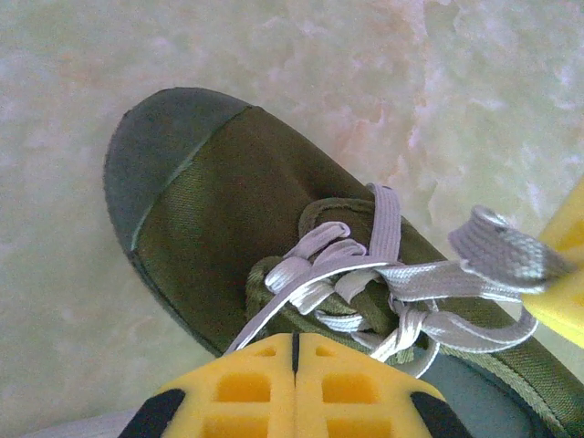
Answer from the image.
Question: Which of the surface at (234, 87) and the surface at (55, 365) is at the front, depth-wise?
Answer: the surface at (55, 365)

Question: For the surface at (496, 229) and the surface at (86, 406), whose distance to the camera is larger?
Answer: the surface at (86, 406)

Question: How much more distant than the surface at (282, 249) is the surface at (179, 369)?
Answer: about 0.9 in

